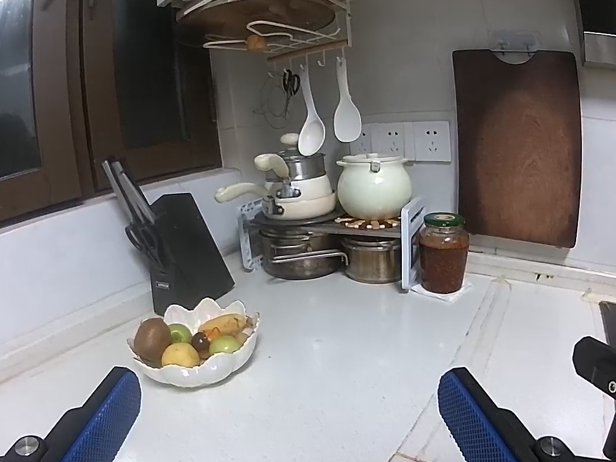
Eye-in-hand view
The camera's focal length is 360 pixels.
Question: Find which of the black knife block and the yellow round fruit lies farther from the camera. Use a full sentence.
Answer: Of the black knife block and the yellow round fruit, the more distant from the viewpoint is the black knife block.

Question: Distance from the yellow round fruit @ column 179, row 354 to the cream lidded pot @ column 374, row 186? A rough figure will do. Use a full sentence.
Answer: As the crow flies, the cream lidded pot to the yellow round fruit is 47 centimetres.

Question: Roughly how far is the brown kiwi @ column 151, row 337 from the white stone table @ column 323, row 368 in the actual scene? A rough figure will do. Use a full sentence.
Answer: The direct distance between the brown kiwi and the white stone table works out to 25 centimetres.

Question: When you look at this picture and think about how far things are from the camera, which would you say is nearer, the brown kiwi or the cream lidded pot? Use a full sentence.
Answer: The nearer to the camera, of the brown kiwi and the cream lidded pot, is the brown kiwi.

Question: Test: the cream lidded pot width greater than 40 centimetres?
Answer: Nope.

